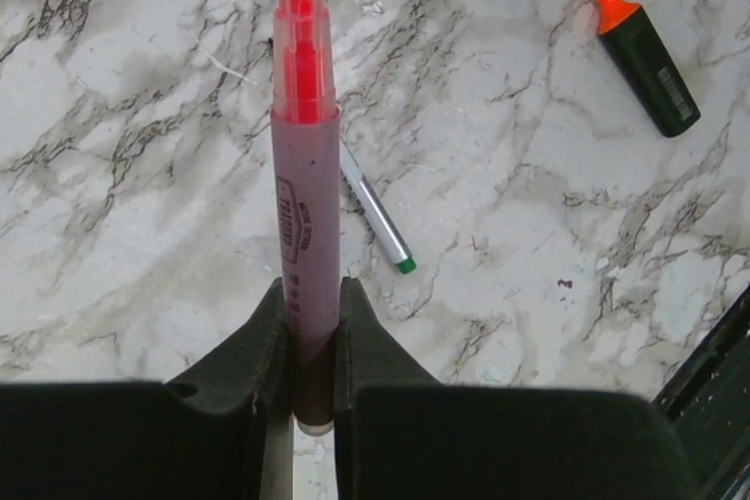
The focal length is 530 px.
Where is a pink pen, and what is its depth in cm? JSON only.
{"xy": [306, 116], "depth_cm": 8.0}
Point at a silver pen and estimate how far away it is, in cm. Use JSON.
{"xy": [381, 223], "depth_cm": 26.6}
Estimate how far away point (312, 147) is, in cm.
8.2
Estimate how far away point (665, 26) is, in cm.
30.2
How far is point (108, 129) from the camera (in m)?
0.247
